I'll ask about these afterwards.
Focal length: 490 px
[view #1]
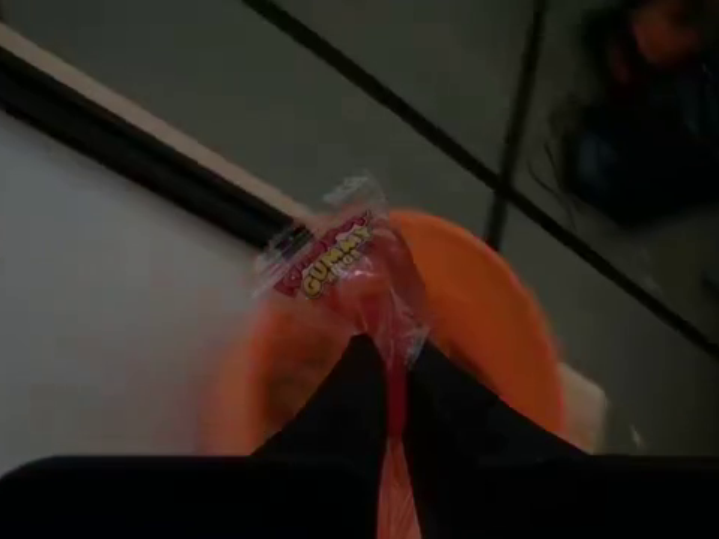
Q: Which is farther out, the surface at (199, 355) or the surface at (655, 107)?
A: The surface at (655, 107)
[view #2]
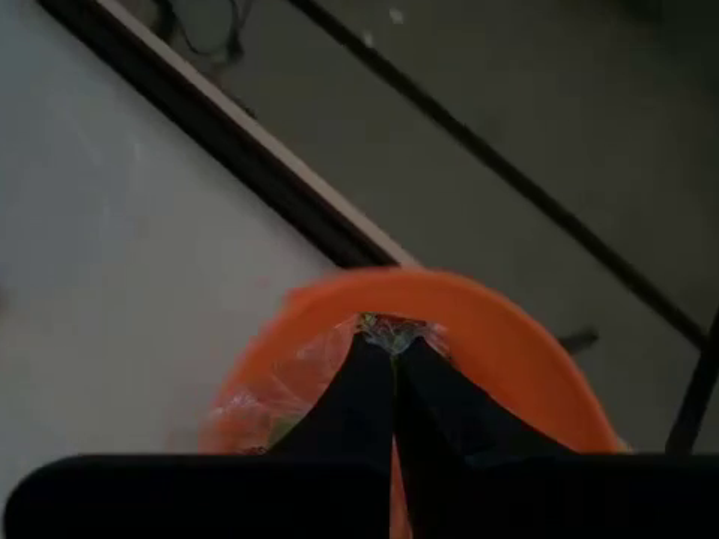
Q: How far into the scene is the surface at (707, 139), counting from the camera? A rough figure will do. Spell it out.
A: One hundred ninety-one centimetres
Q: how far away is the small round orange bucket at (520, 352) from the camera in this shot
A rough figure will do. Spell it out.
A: Twenty centimetres
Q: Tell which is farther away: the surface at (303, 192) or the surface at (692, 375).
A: The surface at (692, 375)
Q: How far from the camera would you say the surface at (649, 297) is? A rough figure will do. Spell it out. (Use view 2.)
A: One hundred fifty-two centimetres
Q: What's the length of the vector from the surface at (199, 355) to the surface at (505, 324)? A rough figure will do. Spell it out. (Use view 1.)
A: Fifteen centimetres
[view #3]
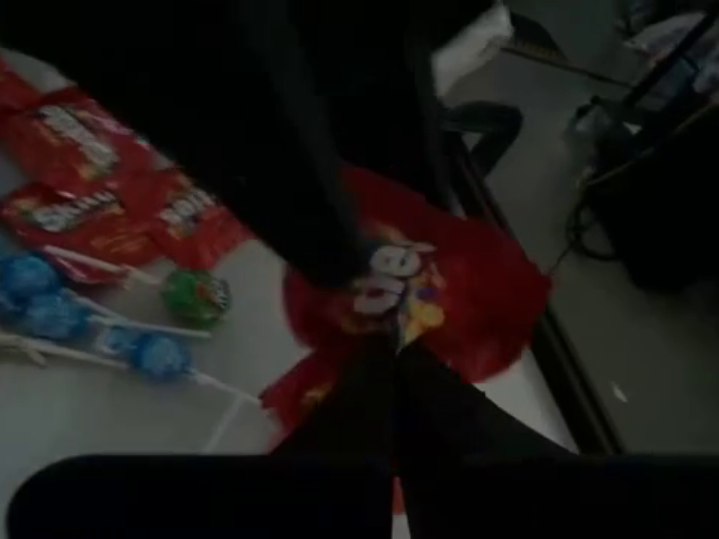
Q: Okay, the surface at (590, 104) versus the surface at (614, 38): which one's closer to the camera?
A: The surface at (590, 104)
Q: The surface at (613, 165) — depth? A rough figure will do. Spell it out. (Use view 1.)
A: One hundred eighty-four centimetres
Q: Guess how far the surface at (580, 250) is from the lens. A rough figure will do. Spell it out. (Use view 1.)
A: One hundred ninety-one centimetres
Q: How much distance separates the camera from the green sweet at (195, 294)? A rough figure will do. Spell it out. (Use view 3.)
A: Twenty-three centimetres
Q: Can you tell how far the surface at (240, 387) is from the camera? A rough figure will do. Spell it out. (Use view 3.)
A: Twenty-four centimetres
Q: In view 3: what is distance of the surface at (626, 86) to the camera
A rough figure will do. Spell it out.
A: Three hundred thirty-five centimetres
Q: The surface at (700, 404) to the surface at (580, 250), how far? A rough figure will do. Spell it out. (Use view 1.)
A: Ninety-five centimetres
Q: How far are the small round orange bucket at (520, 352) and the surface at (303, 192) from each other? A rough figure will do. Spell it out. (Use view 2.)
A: Sixteen centimetres
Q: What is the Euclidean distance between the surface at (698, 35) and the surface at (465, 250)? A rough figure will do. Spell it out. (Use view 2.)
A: One hundred seventy-five centimetres
